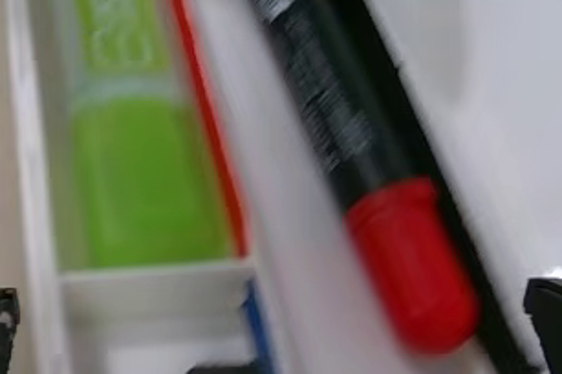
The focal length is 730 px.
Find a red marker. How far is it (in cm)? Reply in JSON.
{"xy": [390, 202], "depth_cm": 14.6}
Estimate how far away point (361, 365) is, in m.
0.144
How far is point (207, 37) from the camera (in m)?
0.183
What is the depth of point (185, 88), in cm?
15.7
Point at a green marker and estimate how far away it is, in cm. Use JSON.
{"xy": [149, 193], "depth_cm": 14.1}
